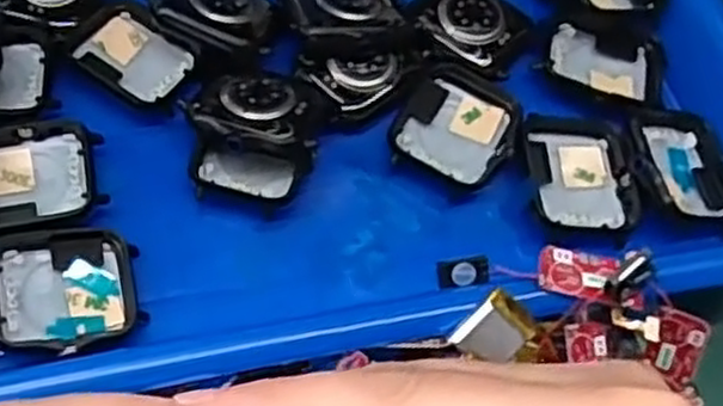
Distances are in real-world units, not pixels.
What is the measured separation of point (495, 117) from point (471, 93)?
12 mm

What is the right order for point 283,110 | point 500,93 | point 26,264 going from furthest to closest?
point 500,93
point 283,110
point 26,264

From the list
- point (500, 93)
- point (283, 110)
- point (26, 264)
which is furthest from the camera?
point (500, 93)

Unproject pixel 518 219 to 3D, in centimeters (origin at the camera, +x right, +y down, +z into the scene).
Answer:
(5.1, 0.5, 29.7)

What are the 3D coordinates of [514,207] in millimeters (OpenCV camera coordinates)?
(50, 1, 299)

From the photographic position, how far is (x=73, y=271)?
0.836ft

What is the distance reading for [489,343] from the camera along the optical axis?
250 millimetres

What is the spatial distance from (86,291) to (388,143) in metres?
0.110

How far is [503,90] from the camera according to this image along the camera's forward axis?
0.315 meters

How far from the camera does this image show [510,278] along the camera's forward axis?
0.854 ft

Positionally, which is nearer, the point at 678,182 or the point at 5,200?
the point at 5,200

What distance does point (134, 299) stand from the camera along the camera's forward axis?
0.258 meters

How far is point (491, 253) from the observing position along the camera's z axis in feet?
0.952

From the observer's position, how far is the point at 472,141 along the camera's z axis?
308mm

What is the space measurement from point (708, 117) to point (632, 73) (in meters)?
0.030

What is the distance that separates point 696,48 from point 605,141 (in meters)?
0.052

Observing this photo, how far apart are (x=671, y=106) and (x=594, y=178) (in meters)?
0.051

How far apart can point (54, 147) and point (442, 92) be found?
13.5cm

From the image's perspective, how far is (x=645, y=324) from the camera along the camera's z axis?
0.853 ft

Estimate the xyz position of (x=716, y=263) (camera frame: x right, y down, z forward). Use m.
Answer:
(0.111, 0.019, 0.295)

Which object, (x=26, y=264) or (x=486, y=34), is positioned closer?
(x=26, y=264)

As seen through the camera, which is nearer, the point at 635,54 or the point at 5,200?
the point at 5,200

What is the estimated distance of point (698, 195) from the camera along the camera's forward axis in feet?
1.036
